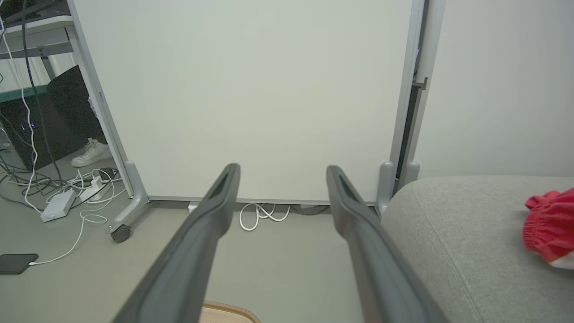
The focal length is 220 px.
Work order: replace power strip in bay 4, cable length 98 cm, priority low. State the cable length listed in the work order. 98 cm
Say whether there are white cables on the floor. Yes, there are.
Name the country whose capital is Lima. Peru
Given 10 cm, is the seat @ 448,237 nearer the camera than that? no
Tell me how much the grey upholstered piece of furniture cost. I can't tell its price from the photo.
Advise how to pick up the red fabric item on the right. Pinch a fold and lift gently.
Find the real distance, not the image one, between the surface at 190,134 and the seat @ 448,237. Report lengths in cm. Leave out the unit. 75.1
